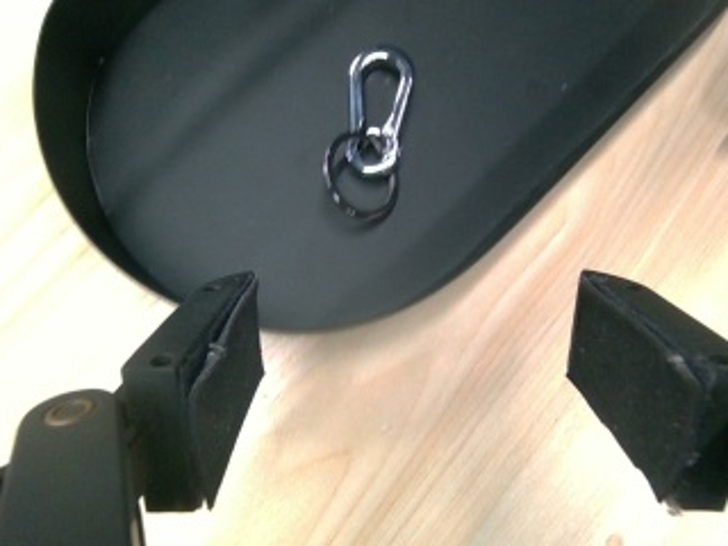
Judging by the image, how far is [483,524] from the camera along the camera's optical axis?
161 mm

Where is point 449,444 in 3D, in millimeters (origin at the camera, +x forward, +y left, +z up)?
(164, -29, -57)

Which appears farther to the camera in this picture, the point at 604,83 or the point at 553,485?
the point at 604,83

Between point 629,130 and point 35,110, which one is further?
point 629,130

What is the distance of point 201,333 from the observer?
77 mm

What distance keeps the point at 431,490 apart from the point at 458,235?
0.087 metres

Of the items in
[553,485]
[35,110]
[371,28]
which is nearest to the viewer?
[35,110]

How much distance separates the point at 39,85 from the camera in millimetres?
146

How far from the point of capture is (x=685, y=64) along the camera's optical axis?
7.66 inches

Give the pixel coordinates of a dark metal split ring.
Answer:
(360, 189)

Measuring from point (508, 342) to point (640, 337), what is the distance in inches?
3.72

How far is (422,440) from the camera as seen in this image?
0.164 meters

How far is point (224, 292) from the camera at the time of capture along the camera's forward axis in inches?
3.59

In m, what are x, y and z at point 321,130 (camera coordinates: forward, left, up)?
(0.179, 0.015, 0.051)

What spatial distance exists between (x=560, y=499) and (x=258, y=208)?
143 mm

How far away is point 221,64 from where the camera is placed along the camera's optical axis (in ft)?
0.591

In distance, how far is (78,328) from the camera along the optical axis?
0.162m

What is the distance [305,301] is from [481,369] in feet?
0.211
